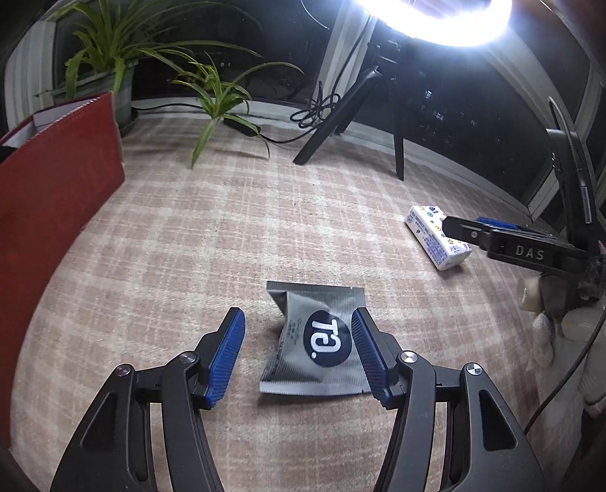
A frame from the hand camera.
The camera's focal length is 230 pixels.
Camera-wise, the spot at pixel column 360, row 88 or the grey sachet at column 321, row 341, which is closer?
Going with the grey sachet at column 321, row 341.

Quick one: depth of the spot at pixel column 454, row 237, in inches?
Somewhere near 6.4 in.

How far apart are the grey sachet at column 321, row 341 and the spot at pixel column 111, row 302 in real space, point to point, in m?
About 0.142 m.

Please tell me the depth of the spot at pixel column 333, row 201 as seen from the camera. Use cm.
Around 23.8 cm.

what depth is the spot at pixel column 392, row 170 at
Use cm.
Roughly 33.8 cm.

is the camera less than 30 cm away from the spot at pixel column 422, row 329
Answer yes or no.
yes

